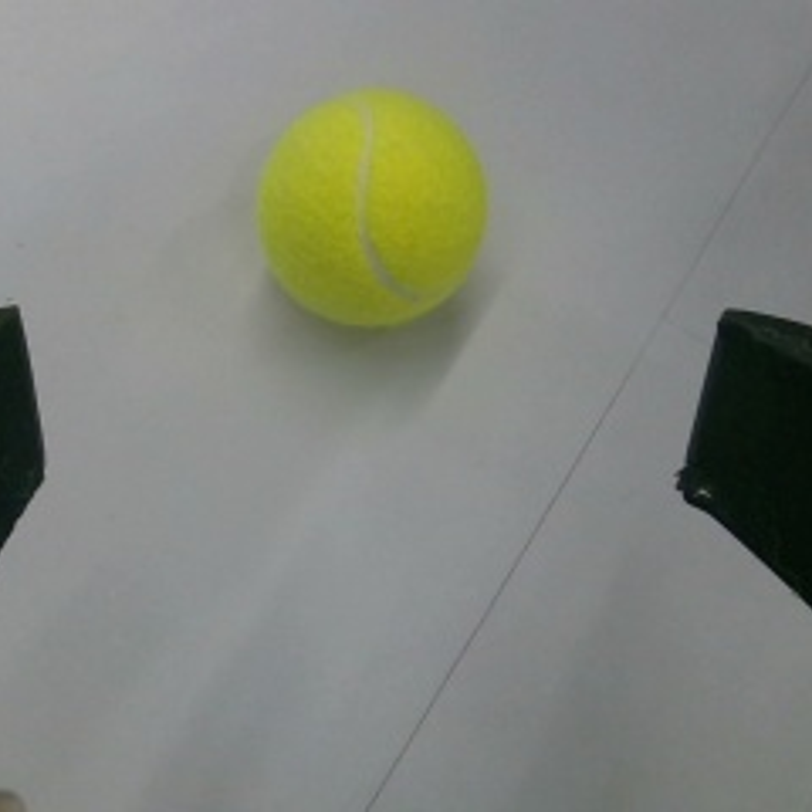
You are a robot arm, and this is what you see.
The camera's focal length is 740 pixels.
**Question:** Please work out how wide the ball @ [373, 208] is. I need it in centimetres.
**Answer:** Something like 6.1 centimetres.

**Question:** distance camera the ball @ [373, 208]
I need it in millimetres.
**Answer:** Approximately 184 millimetres.

